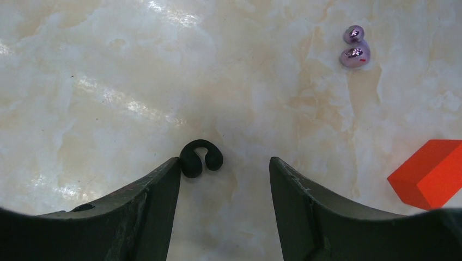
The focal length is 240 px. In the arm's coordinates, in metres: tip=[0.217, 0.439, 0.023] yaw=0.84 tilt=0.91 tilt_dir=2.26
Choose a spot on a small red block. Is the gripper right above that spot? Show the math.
Small red block: at (425, 181)
Spot straight below the gripper: (223, 163)
Offset right in the picture ≈ 0.132 m
Offset up in the picture ≈ -0.011 m
Picture right, in the arm's axes = (cos(yaw), sin(yaw)) = (cos(0.84), sin(0.84)) = (0.667, 0.745)
Picture up, in the arm's axes = (-sin(yaw), cos(yaw)) = (-0.745, 0.667)
Move = offset right × picture right + offset up × picture up = 0.132 × (0.667, 0.745) + (-0.011) × (-0.745, 0.667) = (0.096, 0.091) m
Target = tip + move = (0.217, 0.439) + (0.096, 0.091) = (0.313, 0.530) m
Distance to move = √(0.096² + 0.091²) = 0.132 m
Lined up (within 0.02 m)? 0.132 ≥ 0.02, so no
